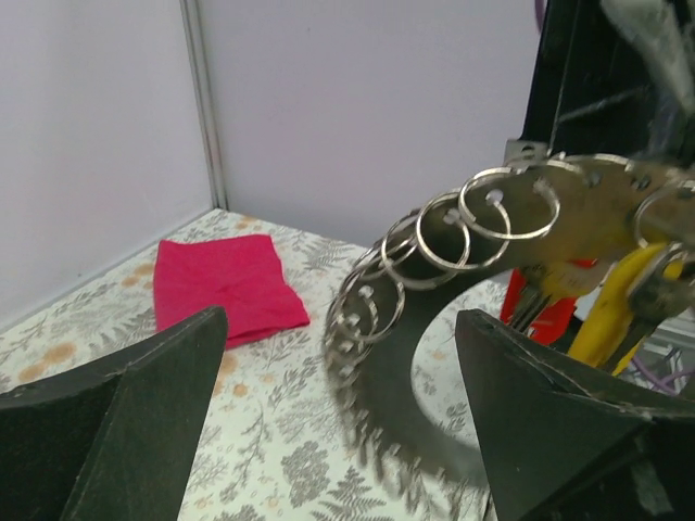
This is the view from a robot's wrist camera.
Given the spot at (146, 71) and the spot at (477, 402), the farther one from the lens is the spot at (146, 71).
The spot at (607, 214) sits 11 cm from the camera.
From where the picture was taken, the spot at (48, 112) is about 63 cm away.
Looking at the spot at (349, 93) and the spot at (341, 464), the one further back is the spot at (349, 93).
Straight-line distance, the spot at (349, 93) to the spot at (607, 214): 72 cm.
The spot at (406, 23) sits 66 cm from the camera.
